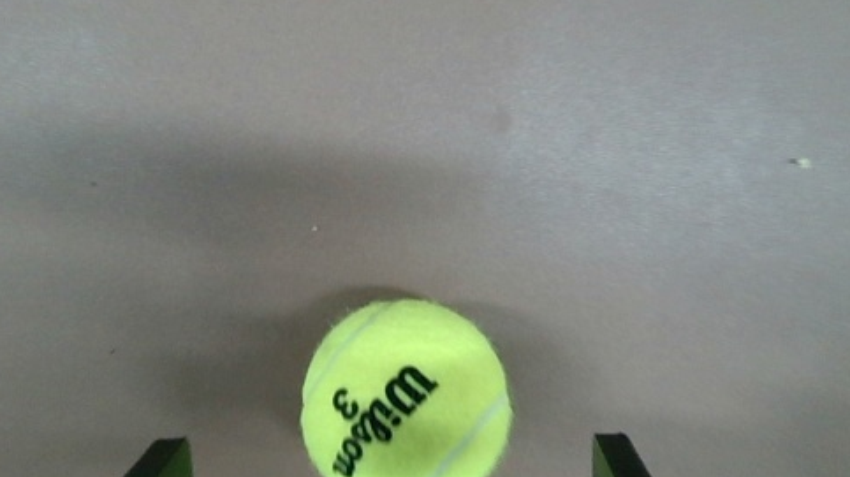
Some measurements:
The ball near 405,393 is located three centimetres from the end effector's fingertips.
